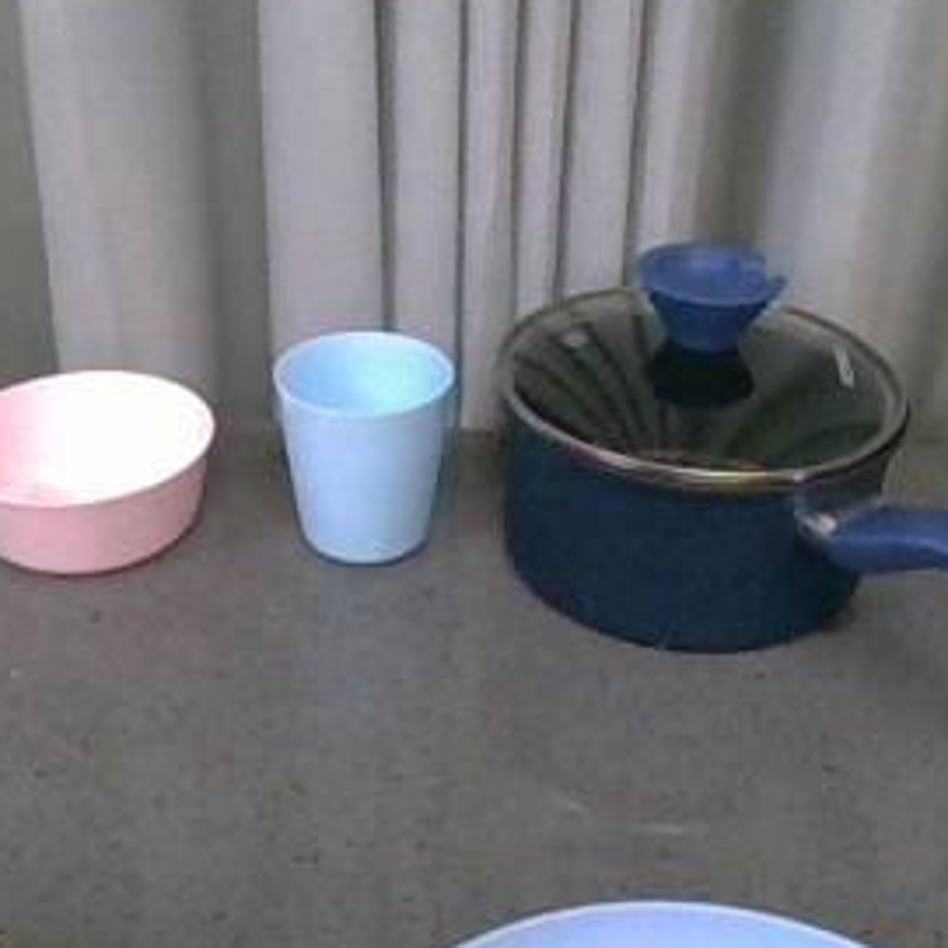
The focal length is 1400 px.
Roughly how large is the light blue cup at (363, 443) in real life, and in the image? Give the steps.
Actual size ≈ 10.4 cm
Edges: (363, 334), (363, 561)
Size in pixels = 561 − 334 = 227 px
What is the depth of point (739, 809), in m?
0.478
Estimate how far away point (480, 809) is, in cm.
47.5
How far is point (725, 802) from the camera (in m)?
0.479
